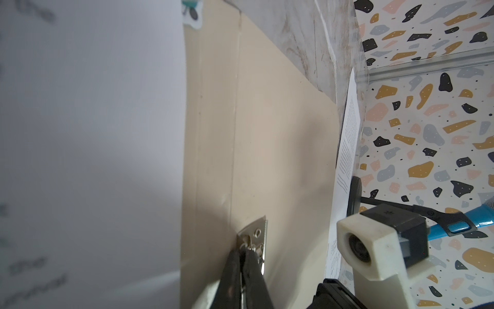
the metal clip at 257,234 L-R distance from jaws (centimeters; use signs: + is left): -1.0
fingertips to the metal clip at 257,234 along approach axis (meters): 0.019
